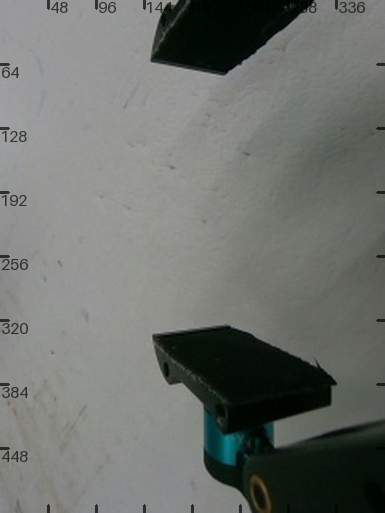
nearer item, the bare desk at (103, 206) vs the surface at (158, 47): The surface at (158, 47).
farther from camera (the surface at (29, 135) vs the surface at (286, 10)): The surface at (29, 135).
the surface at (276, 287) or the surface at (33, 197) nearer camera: The surface at (276, 287).
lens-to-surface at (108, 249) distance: 0.158 m.
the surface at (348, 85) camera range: 0.102 m.
